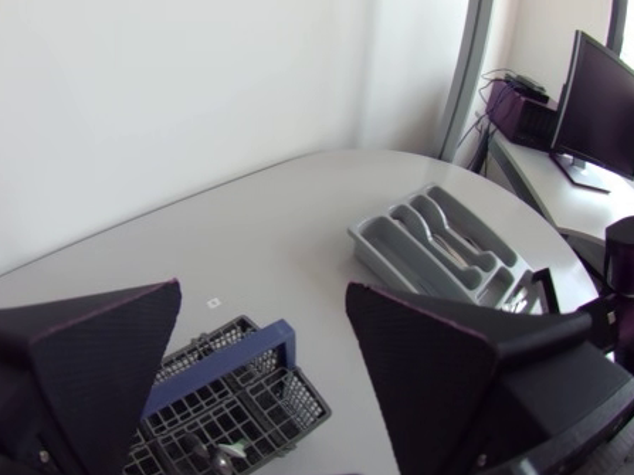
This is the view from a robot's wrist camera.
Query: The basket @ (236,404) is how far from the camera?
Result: Approx. 26.9 centimetres
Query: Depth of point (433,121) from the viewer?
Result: Approx. 124.2 centimetres
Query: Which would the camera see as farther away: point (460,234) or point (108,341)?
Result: Point (460,234)
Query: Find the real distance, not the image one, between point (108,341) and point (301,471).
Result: Approx. 37.6 centimetres
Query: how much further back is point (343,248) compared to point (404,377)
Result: Approx. 51.9 centimetres
